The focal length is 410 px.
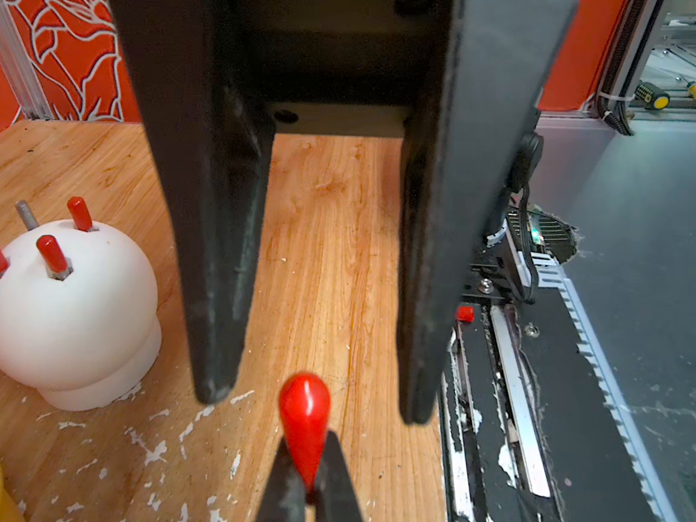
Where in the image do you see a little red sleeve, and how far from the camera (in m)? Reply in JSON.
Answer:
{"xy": [49, 253], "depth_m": 0.242}

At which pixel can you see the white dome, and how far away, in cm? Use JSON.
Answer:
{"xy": [67, 323], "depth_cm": 25.6}

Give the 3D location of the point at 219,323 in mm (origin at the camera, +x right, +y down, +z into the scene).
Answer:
(-28, 13, 88)

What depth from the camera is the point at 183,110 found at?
0.076 m

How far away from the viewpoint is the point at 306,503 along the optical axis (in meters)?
0.088

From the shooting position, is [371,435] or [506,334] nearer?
[371,435]

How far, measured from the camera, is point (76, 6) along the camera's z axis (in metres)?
0.633

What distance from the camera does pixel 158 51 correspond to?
0.073m

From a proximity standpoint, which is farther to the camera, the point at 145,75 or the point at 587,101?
the point at 587,101

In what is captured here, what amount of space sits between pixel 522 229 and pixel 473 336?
0.467ft

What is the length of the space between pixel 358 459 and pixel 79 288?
21.9 centimetres

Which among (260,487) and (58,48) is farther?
(58,48)

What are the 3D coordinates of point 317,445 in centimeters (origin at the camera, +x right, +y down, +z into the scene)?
(-0.7, 3.3, 8.2)

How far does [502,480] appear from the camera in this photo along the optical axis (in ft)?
0.955

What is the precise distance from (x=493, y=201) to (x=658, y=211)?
1.738 feet

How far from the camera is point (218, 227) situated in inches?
3.29

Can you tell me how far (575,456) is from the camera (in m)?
0.302

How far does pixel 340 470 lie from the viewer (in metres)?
0.085

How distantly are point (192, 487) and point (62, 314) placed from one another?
0.137m
